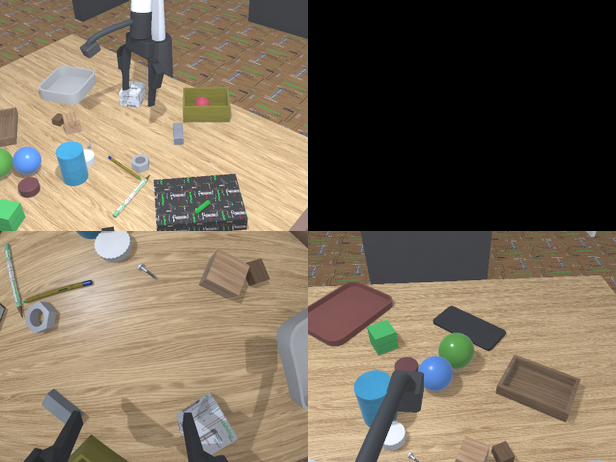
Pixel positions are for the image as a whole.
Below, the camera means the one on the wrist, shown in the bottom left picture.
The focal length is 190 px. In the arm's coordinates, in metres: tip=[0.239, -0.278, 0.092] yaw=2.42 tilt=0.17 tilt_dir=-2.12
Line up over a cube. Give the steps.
Cube: pixel (224, 274)
Where the gripper would land: (139, 388)
Offset right in the picture ≈ 0.099 m
Offset up in the picture ≈ 0.145 m
Picture right, in the arm's axes = (cos(yaw), sin(yaw)) = (cos(2.42), sin(2.42)) = (-0.751, 0.661)
Picture up, in the arm's axes = (-sin(yaw), cos(yaw)) = (-0.661, -0.751)
Move = offset right × picture right + offset up × picture up = 0.099 × (-0.751, 0.661) + 0.145 × (-0.661, -0.751) = (-0.170, -0.043) m
New position = tip + move = (0.239, -0.278) + (-0.170, -0.043) = (0.069, -0.321) m
Distance to move = √((-0.170)² + (-0.043)²) = 0.175 m
Lined up before moving (within 0.02 m)? 0.175 ≥ 0.02, so no
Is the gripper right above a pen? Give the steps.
Pen: pixel (59, 290)
Where the gripper would land: (139, 388)
Offset right in the picture ≈ -0.105 m
Offset up in the picture ≈ 0.138 m
Picture right, in the arm's axes = (cos(yaw), sin(yaw)) = (cos(2.42), sin(2.42)) = (-0.751, 0.661)
Picture up, in the arm's axes = (-sin(yaw), cos(yaw)) = (-0.661, -0.751)
Move = offset right × picture right + offset up × picture up = -0.105 × (-0.751, 0.661) + 0.138 × (-0.661, -0.751) = (-0.012, -0.173) m
New position = tip + move = (0.239, -0.278) + (-0.012, -0.173) = (0.227, -0.451) m
Distance to move = √((-0.012)² + (-0.173)²) = 0.173 m
Lined up (within 0.02 m)? 0.173 ≥ 0.02, so no
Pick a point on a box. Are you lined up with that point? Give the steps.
Box: pixel (209, 424)
Where the gripper would land: (139, 388)
Offset right in the picture ≈ 0.090 m
Offset up in the picture ≈ -0.029 m
Picture right, in the arm's axes = (cos(yaw), sin(yaw)) = (cos(2.42), sin(2.42)) = (-0.751, 0.661)
Picture up, in the arm's axes = (-sin(yaw), cos(yaw)) = (-0.661, -0.751)
Move = offset right × picture right + offset up × picture up = 0.090 × (-0.751, 0.661) + (-0.029) × (-0.661, -0.751) = (-0.048, 0.081) m
New position = tip + move = (0.239, -0.278) + (-0.048, 0.081) = (0.191, -0.197) m
Distance to move = √((-0.048)² + 0.081²) = 0.094 m
Lined up (within 0.02 m)? 0.094 ≥ 0.02, so no
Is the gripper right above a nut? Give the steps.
Nut: pixel (34, 317)
Where the gripper would land: (139, 388)
Offset right in the picture ≈ -0.147 m
Offset up in the picture ≈ 0.106 m
Picture right, in the arm's axes = (cos(yaw), sin(yaw)) = (cos(2.42), sin(2.42)) = (-0.751, 0.661)
Picture up, in the arm's axes = (-sin(yaw), cos(yaw)) = (-0.661, -0.751)
Move = offset right × picture right + offset up × picture up = -0.147 × (-0.751, 0.661) + 0.106 × (-0.661, -0.751) = (0.040, -0.177) m
New position = tip + move = (0.239, -0.278) + (0.040, -0.177) = (0.279, -0.455) m
Distance to move = √(0.040² + (-0.177)²) = 0.181 m
Lined up (within 0.02 m)? 0.181 ≥ 0.02, so no
